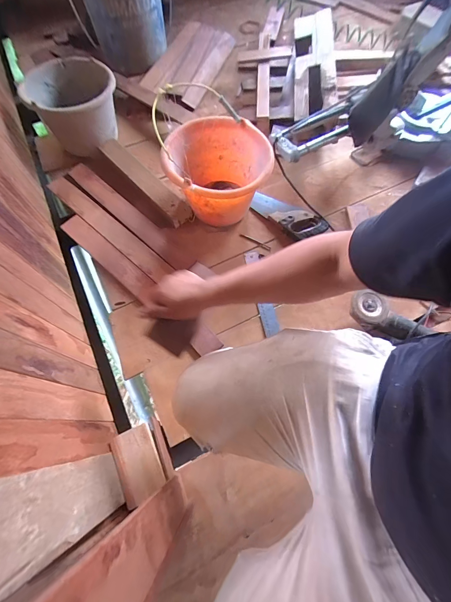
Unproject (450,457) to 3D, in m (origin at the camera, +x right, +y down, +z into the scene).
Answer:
(0.173, 0.120, 0.222)

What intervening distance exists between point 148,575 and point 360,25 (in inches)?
74.57

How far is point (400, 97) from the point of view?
80.0 centimetres

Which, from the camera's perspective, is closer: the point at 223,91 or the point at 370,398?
the point at 370,398

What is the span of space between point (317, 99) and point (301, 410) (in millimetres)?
1051

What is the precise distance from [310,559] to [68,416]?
15.93 inches

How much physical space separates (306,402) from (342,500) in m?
0.117

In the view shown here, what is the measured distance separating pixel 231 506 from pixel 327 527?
0.335 meters

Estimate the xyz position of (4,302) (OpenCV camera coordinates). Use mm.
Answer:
(-339, 2, 443)

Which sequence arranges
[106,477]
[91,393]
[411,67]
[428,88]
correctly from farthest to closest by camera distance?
[428,88]
[411,67]
[91,393]
[106,477]

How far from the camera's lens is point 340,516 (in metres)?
0.345

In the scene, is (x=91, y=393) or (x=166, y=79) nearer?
(x=91, y=393)

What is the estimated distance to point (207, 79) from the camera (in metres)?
1.218

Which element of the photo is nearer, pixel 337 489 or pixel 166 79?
pixel 337 489

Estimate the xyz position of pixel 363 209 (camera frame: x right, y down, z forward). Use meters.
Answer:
(0.427, -0.281, 0.895)

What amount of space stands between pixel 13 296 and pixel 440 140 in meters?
1.263

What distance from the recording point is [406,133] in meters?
0.956

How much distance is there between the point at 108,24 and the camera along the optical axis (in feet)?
3.474

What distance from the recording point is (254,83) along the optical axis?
1134mm

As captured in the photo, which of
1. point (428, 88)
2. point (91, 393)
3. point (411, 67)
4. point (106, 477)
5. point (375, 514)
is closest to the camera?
point (375, 514)

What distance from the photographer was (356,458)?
36.3 centimetres

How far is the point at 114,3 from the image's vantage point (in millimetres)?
1007

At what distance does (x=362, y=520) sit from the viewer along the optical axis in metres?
0.338
